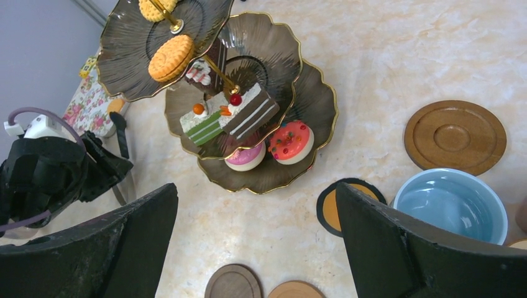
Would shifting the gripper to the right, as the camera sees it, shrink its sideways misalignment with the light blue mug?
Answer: yes
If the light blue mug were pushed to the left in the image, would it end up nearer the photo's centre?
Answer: yes
